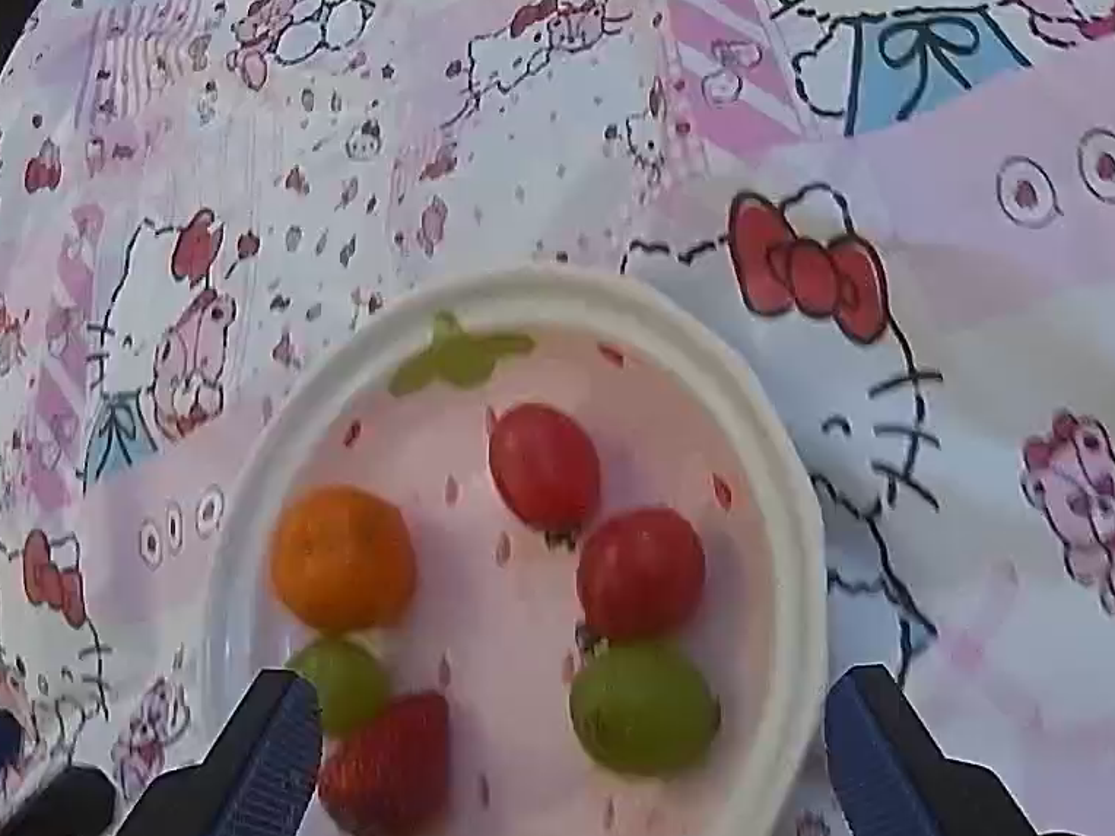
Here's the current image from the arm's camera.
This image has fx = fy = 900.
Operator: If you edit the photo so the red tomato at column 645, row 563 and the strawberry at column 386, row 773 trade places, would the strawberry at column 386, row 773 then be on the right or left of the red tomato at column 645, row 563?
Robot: right
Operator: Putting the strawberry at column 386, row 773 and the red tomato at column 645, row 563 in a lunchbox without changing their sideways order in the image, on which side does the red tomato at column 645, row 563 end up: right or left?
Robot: right
